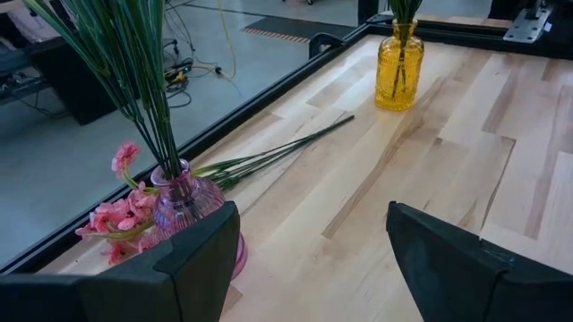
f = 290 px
Checking: how far is point [252, 247] from my camera right now? Give it in m. Roughly is fine.
0.31 meters
Along the viewing direction, how far away is point [54, 61]? Give it in m. Roughly is fine.
1.98 meters
Find the real distance, not the image one, between point [184, 180] and point [54, 61]. Give it in m. Roughly is fine.
2.45 meters
Which is the more faraway one, point [329, 298] or point [541, 307]?
Point [329, 298]
Which is the far one, point [184, 180] or point [101, 178]?
Point [101, 178]
Depth estimate for point [218, 89], please. Give it in m. Roughly is fine.
2.43 meters
What is the distance between point [101, 178] and point [329, 298], measured point to point? Give it in m. Roughly is fine.
1.90 meters
